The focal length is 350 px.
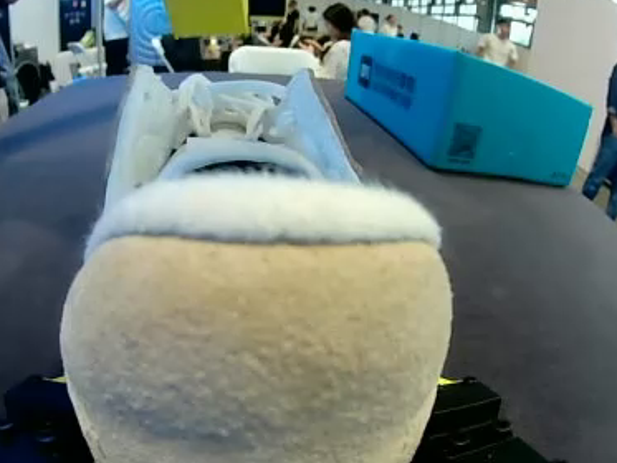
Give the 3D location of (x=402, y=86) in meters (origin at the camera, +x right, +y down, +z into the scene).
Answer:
(0.134, -0.195, 0.437)

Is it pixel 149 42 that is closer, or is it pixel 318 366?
pixel 318 366

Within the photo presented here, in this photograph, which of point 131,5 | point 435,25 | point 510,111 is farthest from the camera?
point 435,25

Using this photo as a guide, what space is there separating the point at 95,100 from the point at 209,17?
61.5 cm

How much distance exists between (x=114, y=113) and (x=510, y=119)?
55.1cm

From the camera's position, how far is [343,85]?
79.7cm

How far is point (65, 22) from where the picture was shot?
314.7 centimetres

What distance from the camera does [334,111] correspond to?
1.815 feet

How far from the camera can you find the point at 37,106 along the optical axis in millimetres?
486

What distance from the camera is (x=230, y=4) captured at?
0.226 feet

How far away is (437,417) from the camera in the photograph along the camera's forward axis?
0.066m

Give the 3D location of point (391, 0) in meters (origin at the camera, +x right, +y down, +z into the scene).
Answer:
(1.832, -4.554, 5.734)

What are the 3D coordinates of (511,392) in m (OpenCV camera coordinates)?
(0.112, 0.083, 0.148)

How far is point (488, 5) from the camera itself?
4.320 meters

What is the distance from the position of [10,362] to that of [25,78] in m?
3.549

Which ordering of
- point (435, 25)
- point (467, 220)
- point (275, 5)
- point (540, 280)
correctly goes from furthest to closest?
1. point (435, 25)
2. point (467, 220)
3. point (540, 280)
4. point (275, 5)

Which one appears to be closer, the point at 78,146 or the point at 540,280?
the point at 540,280

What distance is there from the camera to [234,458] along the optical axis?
0.047 meters

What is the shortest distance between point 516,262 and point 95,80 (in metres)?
0.922

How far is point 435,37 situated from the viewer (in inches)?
187.65

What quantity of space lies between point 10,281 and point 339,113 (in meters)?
0.512

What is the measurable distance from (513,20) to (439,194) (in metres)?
5.994

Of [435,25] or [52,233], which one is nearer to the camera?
[52,233]
